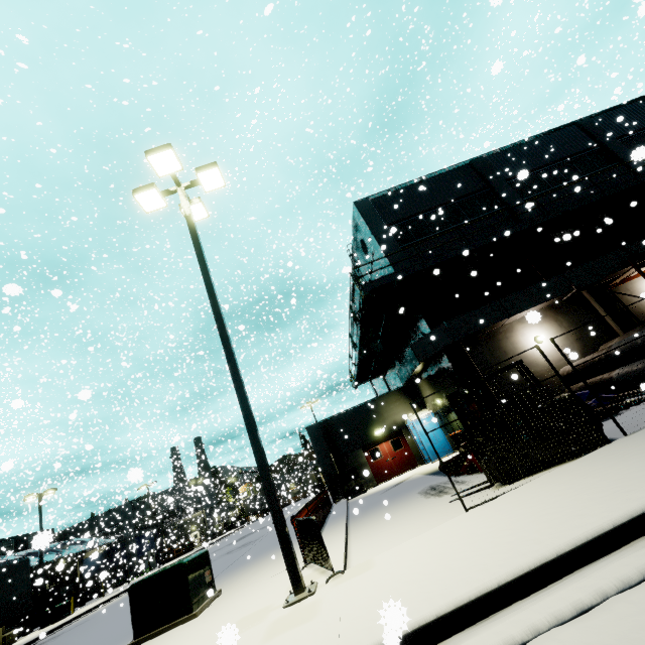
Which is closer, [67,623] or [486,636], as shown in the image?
[486,636]

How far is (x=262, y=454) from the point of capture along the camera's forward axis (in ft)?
19.8

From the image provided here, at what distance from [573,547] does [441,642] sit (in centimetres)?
152

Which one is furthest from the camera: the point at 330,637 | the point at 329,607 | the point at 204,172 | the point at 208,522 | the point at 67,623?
the point at 208,522

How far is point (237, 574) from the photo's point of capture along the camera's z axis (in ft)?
32.4

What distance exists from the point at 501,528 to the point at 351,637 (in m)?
2.41

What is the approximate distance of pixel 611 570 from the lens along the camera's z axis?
110 inches

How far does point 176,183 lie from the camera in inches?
354

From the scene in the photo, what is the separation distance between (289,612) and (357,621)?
178 cm

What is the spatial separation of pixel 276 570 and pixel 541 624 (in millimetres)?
7120

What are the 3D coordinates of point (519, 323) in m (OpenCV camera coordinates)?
(9.78, 0.03, 16.02)

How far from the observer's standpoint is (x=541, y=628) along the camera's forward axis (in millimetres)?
2564

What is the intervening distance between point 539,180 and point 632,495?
21946 millimetres

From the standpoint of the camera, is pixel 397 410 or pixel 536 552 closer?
pixel 536 552

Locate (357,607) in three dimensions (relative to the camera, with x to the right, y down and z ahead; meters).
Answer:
(0.41, 3.40, 3.85)

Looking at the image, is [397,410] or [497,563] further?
[397,410]

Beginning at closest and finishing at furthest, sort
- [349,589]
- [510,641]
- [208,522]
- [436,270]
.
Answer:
[510,641]
[349,589]
[436,270]
[208,522]

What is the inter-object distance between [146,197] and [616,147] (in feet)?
87.6

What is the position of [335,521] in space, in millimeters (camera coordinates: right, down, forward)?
(464, 7334, 11883)

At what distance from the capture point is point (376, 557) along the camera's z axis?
5.39 m

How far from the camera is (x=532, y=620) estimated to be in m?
2.63

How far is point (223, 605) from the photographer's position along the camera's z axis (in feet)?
22.6

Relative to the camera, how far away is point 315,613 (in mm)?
4258
